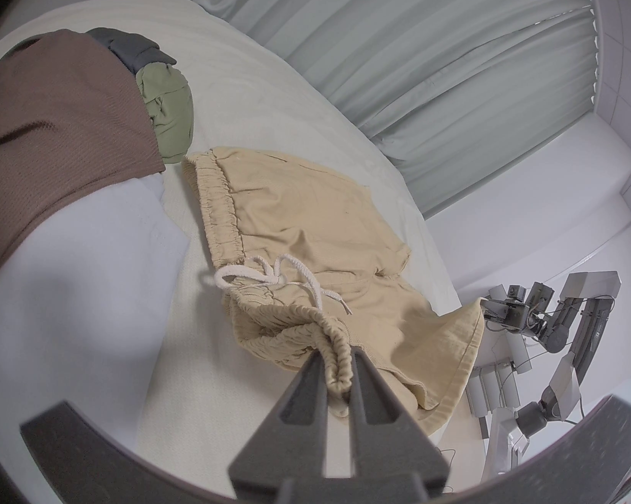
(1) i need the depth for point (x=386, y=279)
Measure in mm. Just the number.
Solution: 346
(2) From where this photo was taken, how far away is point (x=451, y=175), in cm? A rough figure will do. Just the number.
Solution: 154
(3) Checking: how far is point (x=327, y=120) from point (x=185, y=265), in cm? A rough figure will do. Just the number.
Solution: 73
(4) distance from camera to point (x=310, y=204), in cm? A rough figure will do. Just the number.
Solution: 25
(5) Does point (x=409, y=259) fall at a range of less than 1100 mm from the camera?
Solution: yes
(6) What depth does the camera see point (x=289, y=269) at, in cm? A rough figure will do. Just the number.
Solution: 19
